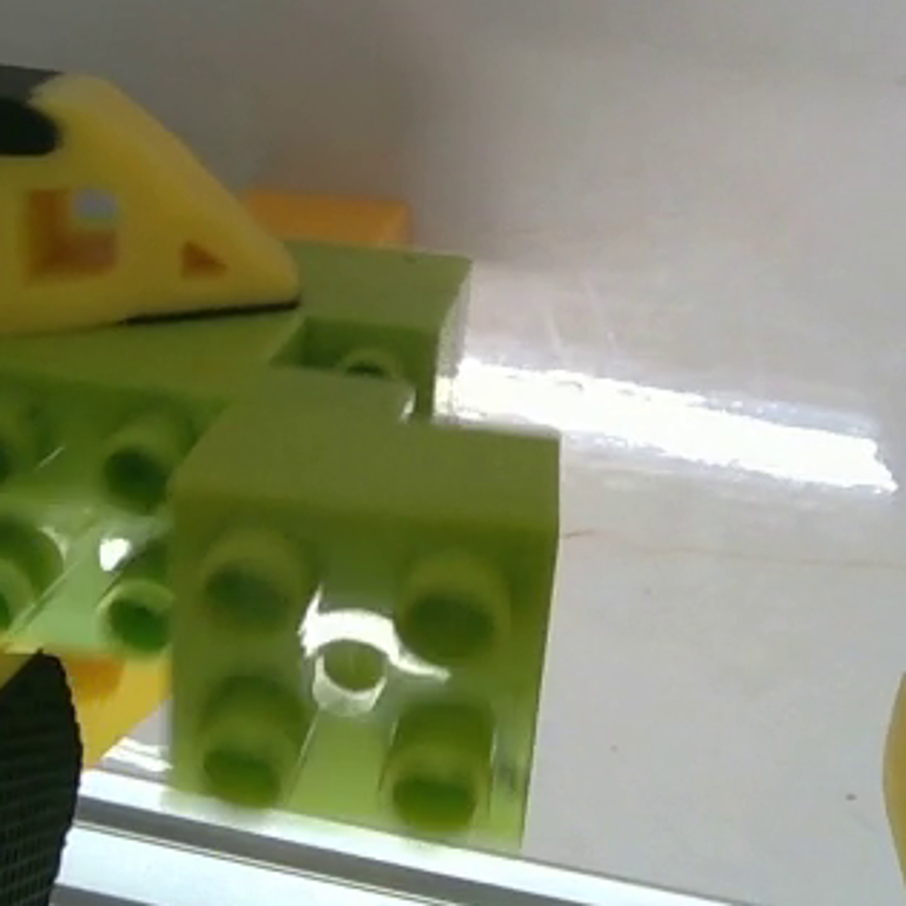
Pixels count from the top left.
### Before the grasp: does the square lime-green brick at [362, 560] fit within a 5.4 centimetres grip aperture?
Yep

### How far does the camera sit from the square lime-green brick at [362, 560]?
95 millimetres

